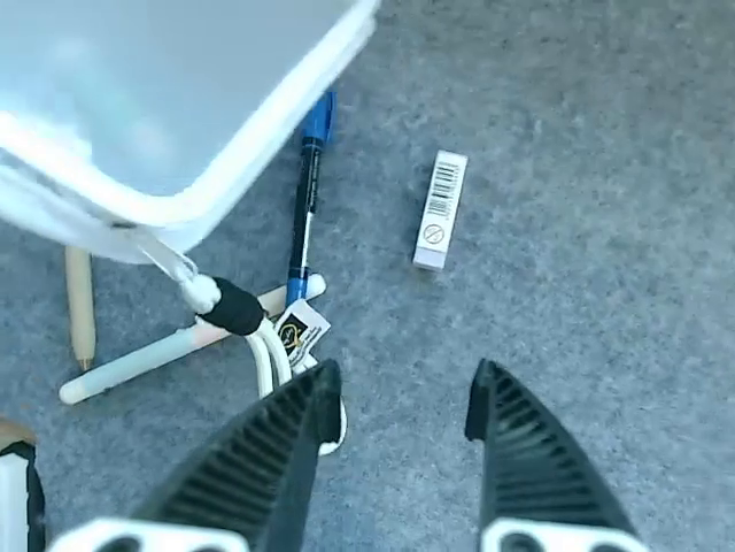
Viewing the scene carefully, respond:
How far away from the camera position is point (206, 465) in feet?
0.294

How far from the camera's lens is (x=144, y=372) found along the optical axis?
262mm

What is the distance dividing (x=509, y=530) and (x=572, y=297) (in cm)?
21.8

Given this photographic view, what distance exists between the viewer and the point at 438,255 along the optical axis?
0.261 m

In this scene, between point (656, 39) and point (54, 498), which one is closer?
point (54, 498)

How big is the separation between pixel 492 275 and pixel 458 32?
138mm

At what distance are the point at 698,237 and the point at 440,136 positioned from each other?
149mm

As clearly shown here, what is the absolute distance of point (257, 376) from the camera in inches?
10.49

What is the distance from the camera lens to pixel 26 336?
0.272 metres

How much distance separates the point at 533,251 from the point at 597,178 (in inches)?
2.12

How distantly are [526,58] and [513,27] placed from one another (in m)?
0.020

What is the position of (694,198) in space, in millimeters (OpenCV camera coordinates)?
(169, -42, 281)

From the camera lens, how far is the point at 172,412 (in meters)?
0.267

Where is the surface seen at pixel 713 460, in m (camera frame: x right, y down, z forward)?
(0.171, 0.094, 0.266)

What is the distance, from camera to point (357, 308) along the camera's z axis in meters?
0.274

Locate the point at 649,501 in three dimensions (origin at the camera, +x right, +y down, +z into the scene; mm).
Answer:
(136, 114, 263)

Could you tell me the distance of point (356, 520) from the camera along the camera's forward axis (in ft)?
0.859

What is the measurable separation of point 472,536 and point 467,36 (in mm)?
267

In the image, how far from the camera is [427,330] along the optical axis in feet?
0.896
